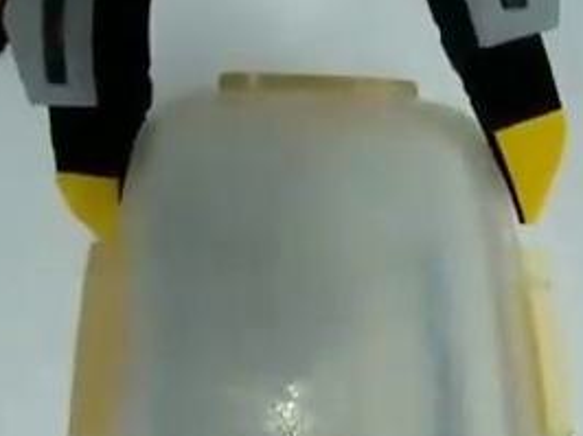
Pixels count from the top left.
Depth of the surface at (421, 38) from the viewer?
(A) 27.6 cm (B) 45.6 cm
A
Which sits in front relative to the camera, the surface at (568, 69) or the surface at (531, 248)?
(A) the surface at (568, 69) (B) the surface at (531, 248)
B
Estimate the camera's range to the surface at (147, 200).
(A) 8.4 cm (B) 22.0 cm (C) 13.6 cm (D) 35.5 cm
C
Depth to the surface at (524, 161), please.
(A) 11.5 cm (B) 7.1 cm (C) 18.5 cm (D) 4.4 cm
A
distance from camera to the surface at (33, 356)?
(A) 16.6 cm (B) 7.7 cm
A
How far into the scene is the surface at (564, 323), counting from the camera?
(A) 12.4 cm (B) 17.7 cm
B
